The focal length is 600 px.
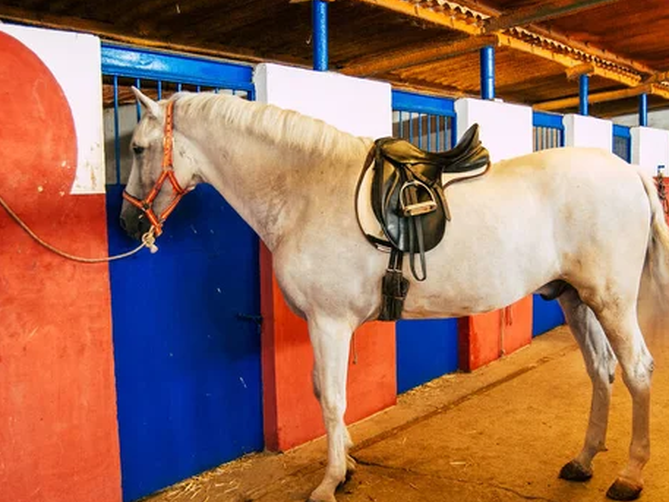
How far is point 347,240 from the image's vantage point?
2450 mm

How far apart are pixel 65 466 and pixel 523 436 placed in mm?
2270

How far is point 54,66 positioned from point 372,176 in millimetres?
1269

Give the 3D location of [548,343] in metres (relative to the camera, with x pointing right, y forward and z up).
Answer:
(1.92, 5.28, -0.83)

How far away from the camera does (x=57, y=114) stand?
89.7 inches

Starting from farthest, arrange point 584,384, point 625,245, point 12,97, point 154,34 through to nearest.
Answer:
1. point 154,34
2. point 584,384
3. point 625,245
4. point 12,97

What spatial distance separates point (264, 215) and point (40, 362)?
102cm

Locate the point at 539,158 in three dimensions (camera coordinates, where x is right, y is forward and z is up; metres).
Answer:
(0.93, 2.68, 0.42)

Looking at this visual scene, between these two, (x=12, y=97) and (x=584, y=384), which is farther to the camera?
(x=584, y=384)

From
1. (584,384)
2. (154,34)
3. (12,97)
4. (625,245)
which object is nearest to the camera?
(12,97)

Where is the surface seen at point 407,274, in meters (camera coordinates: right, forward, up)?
(0.31, 2.48, -0.10)

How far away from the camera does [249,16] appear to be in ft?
15.7

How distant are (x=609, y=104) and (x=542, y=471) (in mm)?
9014

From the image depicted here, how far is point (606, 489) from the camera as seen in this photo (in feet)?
8.50

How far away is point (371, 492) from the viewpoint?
107 inches

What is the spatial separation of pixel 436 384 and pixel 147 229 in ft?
8.50

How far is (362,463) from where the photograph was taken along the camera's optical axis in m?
3.03

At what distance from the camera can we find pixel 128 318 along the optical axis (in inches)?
107

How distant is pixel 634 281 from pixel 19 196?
250cm

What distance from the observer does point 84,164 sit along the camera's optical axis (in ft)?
7.76

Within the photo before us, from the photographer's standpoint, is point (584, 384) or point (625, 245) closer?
point (625, 245)

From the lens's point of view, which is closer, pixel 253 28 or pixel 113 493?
pixel 113 493

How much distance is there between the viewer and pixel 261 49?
586cm
